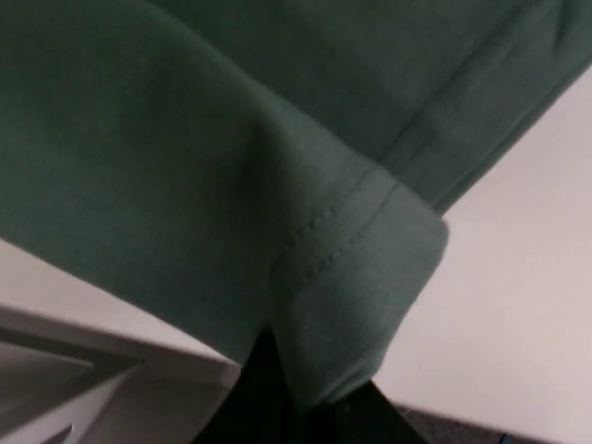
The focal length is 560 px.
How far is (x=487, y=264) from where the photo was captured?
185 mm

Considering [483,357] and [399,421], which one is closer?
[399,421]

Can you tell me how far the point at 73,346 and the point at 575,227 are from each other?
1.326 feet

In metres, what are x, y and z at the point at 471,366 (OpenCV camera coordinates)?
(0.061, 0.051, 0.198)

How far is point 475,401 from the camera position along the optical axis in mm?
200

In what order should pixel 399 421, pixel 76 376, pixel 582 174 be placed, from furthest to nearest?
pixel 76 376 → pixel 582 174 → pixel 399 421

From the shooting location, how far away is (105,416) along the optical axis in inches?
16.60

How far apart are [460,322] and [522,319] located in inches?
0.78

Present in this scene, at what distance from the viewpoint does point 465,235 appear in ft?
0.60

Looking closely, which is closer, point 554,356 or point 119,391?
point 554,356

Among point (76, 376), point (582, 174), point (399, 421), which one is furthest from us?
point (76, 376)

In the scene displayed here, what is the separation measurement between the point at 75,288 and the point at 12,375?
0.964ft

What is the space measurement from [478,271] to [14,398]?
0.37m

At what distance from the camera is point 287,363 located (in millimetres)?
98

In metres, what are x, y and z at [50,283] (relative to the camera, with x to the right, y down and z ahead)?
(-0.085, 0.021, 0.192)

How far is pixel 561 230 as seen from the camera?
179mm

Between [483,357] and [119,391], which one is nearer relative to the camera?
[483,357]

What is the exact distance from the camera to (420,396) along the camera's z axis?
0.665 feet

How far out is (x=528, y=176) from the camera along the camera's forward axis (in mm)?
174

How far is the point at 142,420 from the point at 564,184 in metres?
0.36

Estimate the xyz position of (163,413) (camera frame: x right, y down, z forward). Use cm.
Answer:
(-10.3, 14.9, 43.2)

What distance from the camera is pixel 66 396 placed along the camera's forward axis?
15.06 inches

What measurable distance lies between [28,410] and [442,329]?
0.960ft
